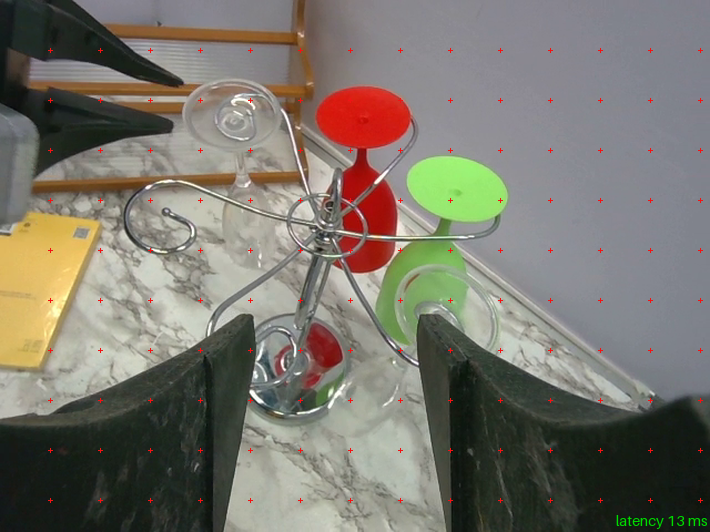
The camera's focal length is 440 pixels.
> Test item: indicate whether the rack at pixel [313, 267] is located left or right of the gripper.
Left.
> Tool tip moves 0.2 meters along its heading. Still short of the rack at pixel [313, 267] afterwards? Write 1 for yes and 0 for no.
0
